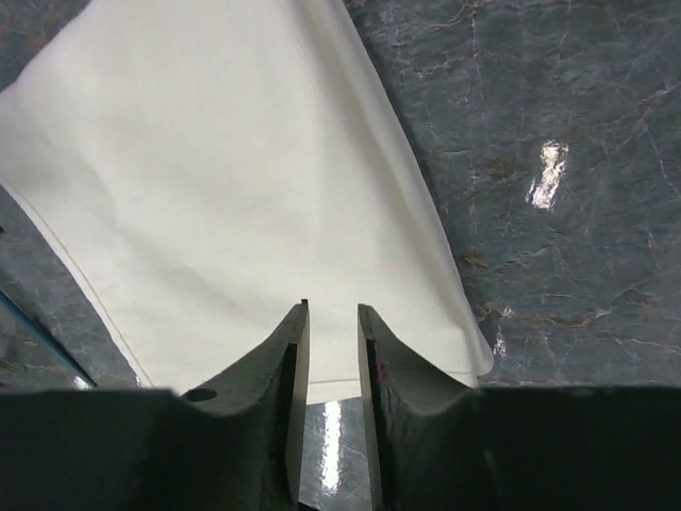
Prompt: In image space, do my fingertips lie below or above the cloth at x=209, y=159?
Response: The fingertips appear below the cloth at x=209, y=159 in the image.

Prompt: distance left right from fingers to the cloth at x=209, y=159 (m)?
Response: 0.066m left or so.

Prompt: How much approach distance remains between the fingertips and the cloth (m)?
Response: 0.103m or so.

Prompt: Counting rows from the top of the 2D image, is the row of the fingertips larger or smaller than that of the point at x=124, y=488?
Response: The row number is smaller for the fingertips.

